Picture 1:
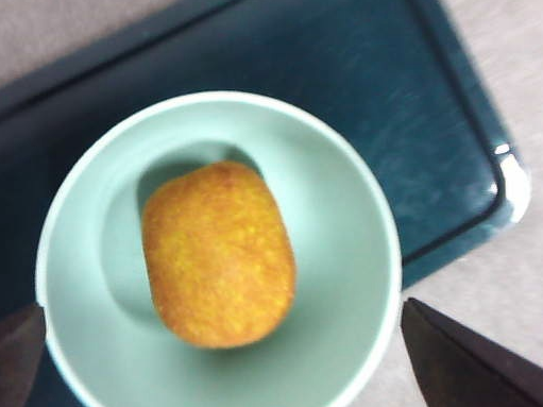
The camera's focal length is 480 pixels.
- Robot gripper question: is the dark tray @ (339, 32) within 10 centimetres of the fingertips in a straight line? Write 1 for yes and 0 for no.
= 0
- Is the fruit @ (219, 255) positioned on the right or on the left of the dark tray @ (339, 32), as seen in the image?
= left
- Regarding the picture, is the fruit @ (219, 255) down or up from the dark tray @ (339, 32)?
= down
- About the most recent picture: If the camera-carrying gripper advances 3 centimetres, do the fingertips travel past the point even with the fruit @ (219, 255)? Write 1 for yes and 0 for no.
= 0
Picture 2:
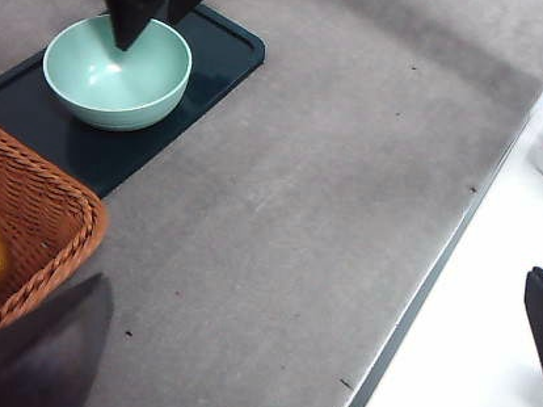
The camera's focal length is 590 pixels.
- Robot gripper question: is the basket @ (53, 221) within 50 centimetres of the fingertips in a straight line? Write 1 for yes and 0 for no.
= 1
